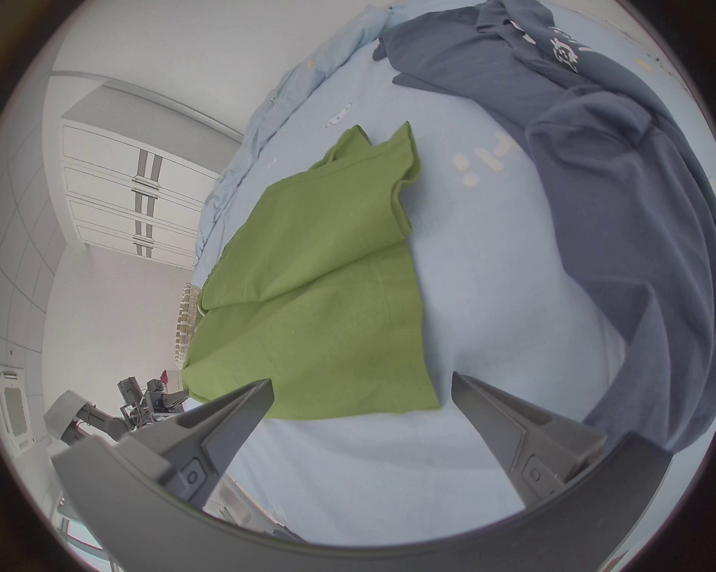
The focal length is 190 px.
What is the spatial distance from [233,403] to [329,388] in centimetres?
7.8

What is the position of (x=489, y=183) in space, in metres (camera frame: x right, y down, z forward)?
(0.080, -0.062, 0.094)

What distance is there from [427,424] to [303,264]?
0.138 metres

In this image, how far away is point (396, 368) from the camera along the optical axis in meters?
0.106

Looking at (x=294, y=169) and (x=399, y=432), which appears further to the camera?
(x=294, y=169)

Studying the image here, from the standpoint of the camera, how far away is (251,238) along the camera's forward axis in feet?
0.740

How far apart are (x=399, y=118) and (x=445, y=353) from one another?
0.214 metres

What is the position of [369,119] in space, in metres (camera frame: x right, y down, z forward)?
(0.015, -0.199, 0.185)

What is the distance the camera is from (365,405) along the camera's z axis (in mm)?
112

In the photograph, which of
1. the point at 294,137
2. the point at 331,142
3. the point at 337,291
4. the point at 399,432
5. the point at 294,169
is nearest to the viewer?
the point at 399,432

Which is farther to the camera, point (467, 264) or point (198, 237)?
point (198, 237)

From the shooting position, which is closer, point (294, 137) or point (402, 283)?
point (402, 283)

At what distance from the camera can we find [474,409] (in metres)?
0.064

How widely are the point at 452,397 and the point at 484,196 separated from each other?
0.375 feet

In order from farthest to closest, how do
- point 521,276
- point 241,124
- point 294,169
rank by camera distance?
point 241,124 → point 294,169 → point 521,276

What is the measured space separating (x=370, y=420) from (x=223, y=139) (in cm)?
195.4

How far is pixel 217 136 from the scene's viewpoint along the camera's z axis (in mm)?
1084

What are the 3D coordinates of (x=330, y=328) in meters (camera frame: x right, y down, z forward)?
(-0.019, 0.029, 0.134)

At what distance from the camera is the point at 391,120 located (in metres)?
0.162

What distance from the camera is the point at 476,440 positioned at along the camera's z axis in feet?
0.238

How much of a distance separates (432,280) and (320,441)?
0.155 m

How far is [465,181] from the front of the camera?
4.08 inches

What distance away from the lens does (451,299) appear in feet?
0.324
